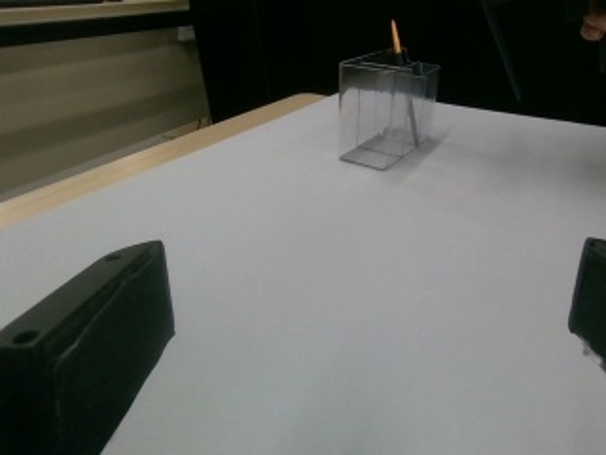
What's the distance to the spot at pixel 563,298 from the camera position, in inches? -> Roughly 10.0 in
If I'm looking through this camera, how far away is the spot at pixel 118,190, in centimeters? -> Roughly 39.9 cm
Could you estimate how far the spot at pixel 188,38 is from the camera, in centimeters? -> Roughly 170.5 cm
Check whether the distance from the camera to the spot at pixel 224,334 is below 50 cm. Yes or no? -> Yes
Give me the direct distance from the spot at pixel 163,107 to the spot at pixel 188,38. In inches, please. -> Roughly 11.6 in
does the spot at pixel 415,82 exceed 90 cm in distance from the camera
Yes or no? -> No
